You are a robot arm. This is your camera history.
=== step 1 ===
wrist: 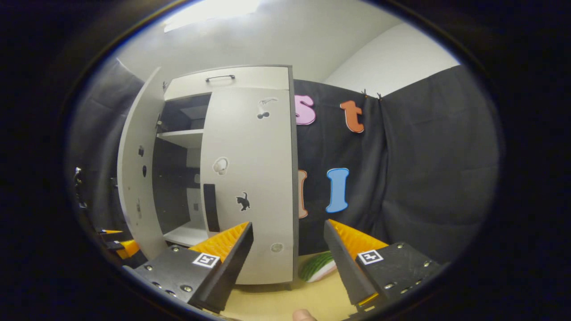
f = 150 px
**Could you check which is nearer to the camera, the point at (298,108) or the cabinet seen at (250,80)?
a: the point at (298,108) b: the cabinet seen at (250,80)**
b

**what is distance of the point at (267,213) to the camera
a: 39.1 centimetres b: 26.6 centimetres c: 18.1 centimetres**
a

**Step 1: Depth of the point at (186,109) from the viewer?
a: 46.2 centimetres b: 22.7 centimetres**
a

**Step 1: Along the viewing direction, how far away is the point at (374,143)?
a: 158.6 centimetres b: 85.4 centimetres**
b

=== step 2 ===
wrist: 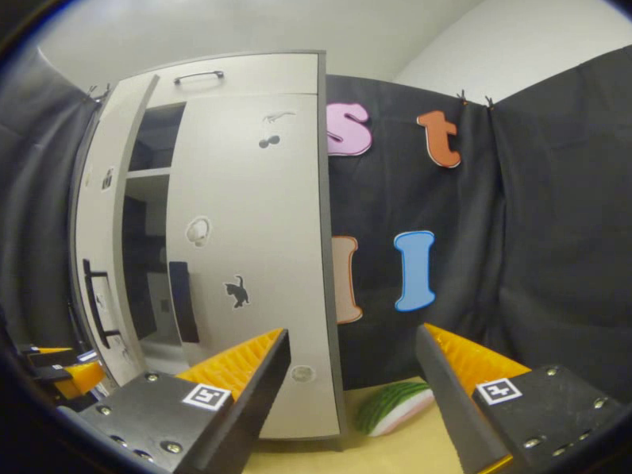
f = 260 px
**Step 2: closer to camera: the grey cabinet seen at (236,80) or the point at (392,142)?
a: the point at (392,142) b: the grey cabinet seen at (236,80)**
b

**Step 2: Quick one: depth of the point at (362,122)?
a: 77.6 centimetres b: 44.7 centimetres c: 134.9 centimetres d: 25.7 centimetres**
a

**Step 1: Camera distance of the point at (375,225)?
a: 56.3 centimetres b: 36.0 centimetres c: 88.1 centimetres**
c

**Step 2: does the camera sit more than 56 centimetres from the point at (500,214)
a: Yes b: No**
a

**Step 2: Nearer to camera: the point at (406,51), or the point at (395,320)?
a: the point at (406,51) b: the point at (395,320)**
b

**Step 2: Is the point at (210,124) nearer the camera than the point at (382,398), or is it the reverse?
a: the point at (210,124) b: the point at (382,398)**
a

